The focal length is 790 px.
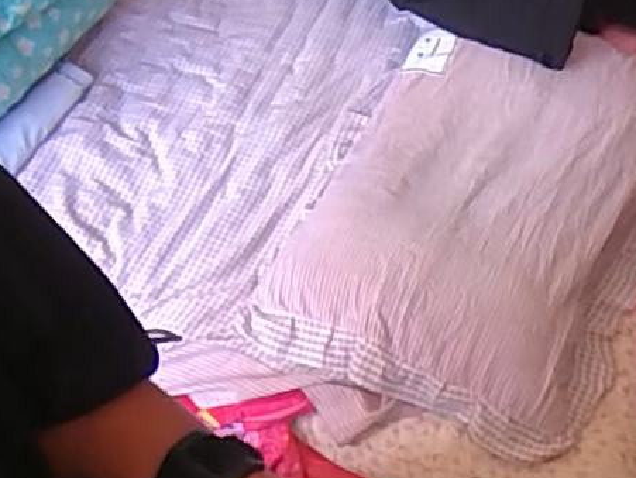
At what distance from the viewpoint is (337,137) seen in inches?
46.55

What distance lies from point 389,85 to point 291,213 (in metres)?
0.278

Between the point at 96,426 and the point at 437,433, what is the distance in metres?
0.647

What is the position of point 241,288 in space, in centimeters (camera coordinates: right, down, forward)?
(-10.2, 6.6, 104.9)

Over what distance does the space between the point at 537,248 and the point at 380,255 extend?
19.8cm

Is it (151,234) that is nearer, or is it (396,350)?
(396,350)

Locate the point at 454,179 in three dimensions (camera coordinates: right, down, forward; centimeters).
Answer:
(18.1, -7.9, 105.9)

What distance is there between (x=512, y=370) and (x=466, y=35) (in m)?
0.527

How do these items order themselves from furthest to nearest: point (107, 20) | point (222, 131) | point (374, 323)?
point (107, 20) > point (222, 131) > point (374, 323)

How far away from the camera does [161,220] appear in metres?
1.115

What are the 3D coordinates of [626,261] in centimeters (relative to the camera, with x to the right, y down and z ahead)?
(40.3, 2.9, 105.7)

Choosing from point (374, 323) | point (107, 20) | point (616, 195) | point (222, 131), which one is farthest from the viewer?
point (107, 20)

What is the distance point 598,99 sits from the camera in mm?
1108

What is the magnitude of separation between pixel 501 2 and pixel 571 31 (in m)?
0.111

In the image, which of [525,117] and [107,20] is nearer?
[525,117]

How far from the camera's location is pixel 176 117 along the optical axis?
3.966 feet

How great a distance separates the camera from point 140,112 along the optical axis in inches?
48.40

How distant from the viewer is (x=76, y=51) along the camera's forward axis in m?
1.297

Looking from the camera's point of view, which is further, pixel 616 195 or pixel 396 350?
pixel 616 195

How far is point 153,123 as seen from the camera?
1.208 meters

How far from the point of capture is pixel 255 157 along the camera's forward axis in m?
1.171

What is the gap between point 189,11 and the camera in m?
1.331

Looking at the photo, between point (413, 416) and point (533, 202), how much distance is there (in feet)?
1.037
